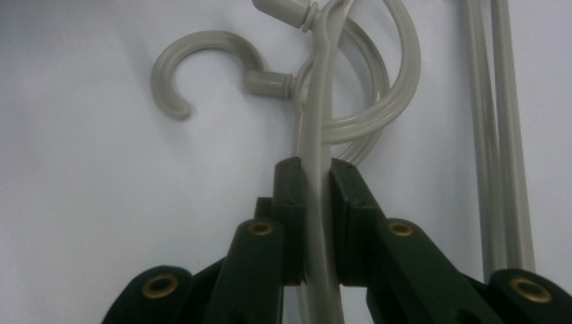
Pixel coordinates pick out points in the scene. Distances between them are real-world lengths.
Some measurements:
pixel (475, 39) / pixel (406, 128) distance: 8.5 centimetres
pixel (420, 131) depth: 16.6 centimetres
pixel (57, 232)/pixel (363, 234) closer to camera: pixel (363, 234)
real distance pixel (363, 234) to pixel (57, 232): 14.2 centimetres
